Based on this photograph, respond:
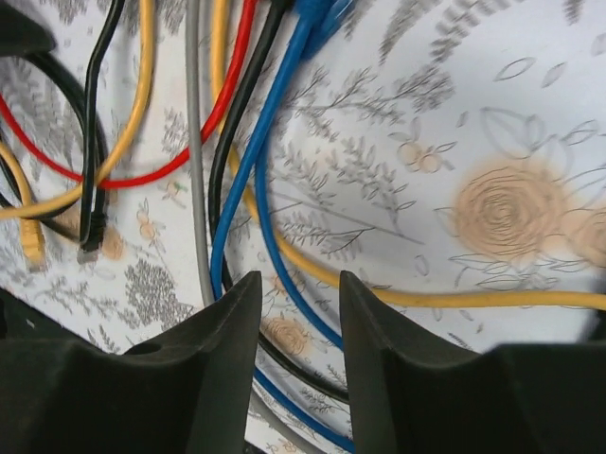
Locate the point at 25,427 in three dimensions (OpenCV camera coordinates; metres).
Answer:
(-0.023, 0.016, 0.030)

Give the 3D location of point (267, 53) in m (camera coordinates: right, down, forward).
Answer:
(-0.016, -0.080, 0.166)

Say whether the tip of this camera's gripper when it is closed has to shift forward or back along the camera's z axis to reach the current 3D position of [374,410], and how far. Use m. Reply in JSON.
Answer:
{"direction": "back", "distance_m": 0.074}

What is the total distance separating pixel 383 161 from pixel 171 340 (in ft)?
0.41

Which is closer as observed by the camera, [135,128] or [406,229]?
[406,229]

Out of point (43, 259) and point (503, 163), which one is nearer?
point (503, 163)

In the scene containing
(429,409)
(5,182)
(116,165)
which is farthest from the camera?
(5,182)

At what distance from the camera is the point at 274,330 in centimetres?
23.2

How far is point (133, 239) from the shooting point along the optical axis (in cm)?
25.5

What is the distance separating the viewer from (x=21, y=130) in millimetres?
257

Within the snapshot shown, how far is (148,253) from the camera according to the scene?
25.4cm

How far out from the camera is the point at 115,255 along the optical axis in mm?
268

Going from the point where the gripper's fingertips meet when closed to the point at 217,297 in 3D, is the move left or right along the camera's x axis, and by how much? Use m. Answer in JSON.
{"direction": "left", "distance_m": 0.049}

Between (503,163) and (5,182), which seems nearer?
(503,163)

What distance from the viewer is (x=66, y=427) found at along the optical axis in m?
0.03

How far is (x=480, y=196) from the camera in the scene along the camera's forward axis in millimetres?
159

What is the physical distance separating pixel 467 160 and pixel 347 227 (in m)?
0.06

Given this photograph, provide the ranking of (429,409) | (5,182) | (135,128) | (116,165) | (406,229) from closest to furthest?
(429,409)
(406,229)
(135,128)
(116,165)
(5,182)

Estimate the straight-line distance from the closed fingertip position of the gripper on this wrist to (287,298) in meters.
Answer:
0.07

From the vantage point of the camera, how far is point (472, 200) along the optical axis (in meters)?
0.16

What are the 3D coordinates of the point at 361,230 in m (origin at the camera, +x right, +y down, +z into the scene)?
(0.029, 0.000, 0.186)

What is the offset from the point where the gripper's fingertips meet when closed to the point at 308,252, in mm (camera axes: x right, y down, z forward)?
(4, -8, 53)

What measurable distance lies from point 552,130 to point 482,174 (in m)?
0.03

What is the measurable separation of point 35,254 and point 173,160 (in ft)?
0.53

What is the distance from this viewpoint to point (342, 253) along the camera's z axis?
0.638 ft

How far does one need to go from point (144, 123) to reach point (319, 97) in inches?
4.33

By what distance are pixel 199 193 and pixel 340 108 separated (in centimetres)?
8.7
